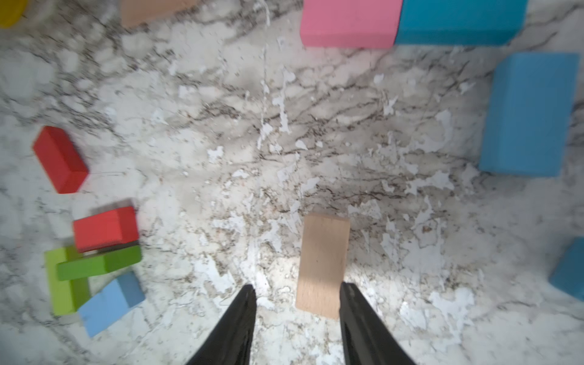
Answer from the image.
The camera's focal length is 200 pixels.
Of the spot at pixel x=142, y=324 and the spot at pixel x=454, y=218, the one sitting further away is the spot at pixel x=142, y=324.
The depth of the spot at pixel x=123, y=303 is 7.0in.
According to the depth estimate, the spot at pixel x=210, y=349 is 2.4in from the camera.
